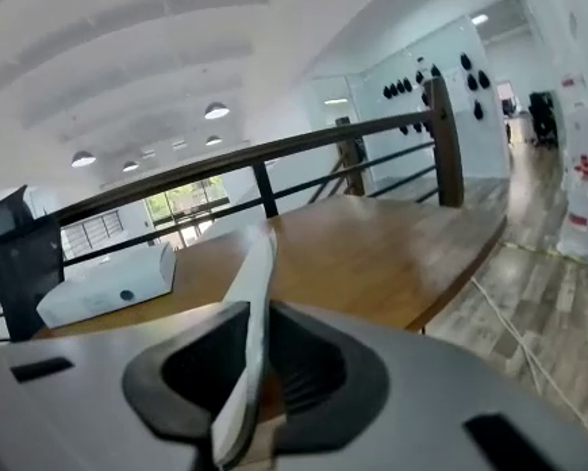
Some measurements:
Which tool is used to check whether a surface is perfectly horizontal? A spirit level
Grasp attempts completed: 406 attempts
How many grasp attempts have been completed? A total of 406 grasp attempts have been completed.
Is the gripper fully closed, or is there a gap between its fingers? The gripper is nearly closed, with only a narrow gap between its fingers occupied by a thin white item.
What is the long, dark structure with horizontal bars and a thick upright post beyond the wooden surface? A railing
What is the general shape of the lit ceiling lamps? Rounded domes
Pixel (388, 251) and pixel (280, 183): which is further from the camera? Reply in plain English. Pixel (280, 183) is further.
